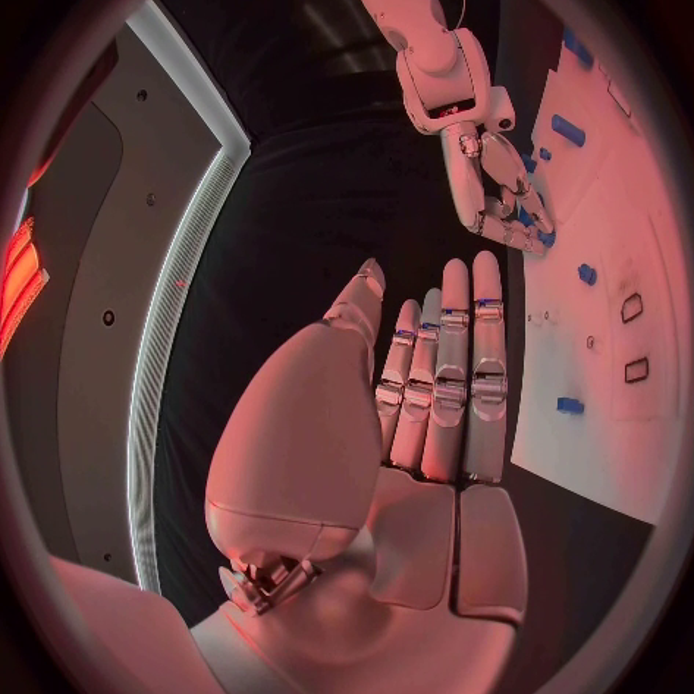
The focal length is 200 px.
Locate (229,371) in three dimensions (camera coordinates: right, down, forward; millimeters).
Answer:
(-547, 92, 846)

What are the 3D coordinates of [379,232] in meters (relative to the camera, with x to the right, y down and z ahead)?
(0.124, -0.356, 0.730)

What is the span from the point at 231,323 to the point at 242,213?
64.9cm

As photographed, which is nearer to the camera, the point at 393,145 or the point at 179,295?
the point at 393,145

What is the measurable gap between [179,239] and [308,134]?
1.074 m

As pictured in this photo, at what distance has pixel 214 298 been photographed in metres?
1.005

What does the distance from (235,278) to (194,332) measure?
0.397 m

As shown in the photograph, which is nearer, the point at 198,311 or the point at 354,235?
the point at 354,235

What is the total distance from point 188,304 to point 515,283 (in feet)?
5.292

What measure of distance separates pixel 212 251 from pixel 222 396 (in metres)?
0.850

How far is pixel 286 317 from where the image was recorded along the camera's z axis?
0.791 m

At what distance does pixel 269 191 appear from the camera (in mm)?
1059

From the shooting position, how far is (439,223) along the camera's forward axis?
2.147ft

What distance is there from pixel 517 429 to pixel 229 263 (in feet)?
4.332

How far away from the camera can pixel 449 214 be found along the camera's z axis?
0.647m

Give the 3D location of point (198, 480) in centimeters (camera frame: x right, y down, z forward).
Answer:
(-77.2, 55.2, 79.0)

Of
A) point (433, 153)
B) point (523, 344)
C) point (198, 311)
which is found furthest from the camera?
point (198, 311)

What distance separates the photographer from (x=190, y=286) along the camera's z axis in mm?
1150

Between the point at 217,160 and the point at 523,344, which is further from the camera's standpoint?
the point at 217,160

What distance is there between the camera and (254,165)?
125.5 centimetres

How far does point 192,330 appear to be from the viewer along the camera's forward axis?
102.9 cm

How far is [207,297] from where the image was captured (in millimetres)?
1041

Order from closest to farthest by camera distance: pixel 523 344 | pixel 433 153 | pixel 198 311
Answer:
1. pixel 523 344
2. pixel 433 153
3. pixel 198 311
